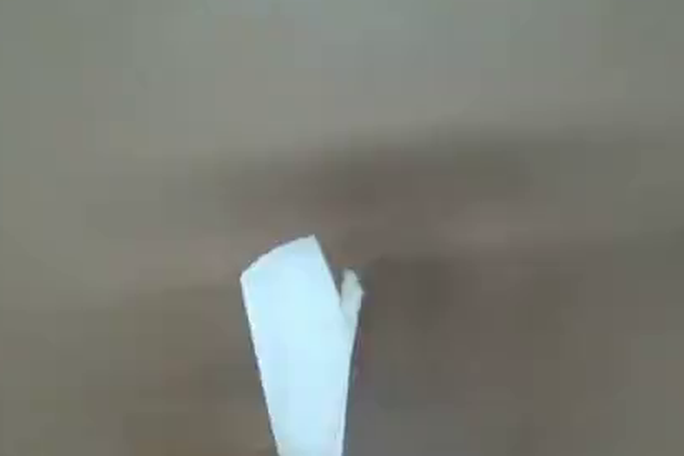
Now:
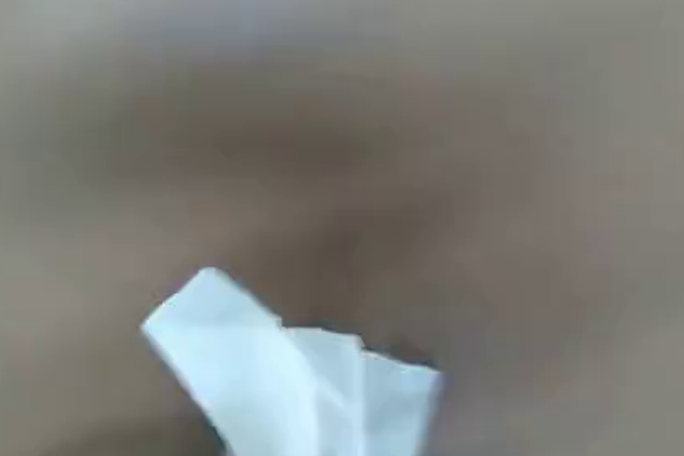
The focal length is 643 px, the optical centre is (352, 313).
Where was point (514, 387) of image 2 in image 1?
[385, 419]
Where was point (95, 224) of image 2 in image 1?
[204, 282]
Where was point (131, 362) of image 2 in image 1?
[199, 349]
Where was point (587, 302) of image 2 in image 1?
[431, 386]
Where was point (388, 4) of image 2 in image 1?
[361, 227]
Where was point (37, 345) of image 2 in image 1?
[158, 328]
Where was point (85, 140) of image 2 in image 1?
[212, 246]
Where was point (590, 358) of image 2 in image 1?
[428, 416]
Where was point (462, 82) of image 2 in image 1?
[388, 267]
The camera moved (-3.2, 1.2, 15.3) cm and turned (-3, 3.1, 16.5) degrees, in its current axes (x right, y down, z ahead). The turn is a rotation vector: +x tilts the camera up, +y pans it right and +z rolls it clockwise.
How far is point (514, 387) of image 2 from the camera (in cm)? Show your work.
Same point in image 1: (385, 419)
Lens distortion: small
With the camera's turn undone = (385, 419) rotated by (3, -3.1, -16.5) degrees = (374, 376)
Shift in x = 374 - 514 = -140 px
Pixels from centre = 374 - 352 = 22 px
Depth = (focal length · move right - pixels from centre · move ahead) / shift = (643 · (-3.2) - 22 · 15.3) / (-140) = (-2057.6 - 336.6) / (-140) = -2394.2 / (-140) = 17.1 cm
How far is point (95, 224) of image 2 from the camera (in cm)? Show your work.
Same point in image 1: (204, 282)
Lens distortion: small
With the camera's turn undone = (204, 282) rotated by (3, -3.1, -16.5) degrees = (159, 297)
Shift in y = 297 - 224 = 73 px
Pixels from centre = 297 - 313 = -16 px
Depth = (focal length · move down - pixels from centre · move ahead) / shift = (643 · 1.2 - (-16) · 15.3) / 73 = (771.6 - (-244.8)) / 73 = 1016.4 / 73 = 13.9 cm
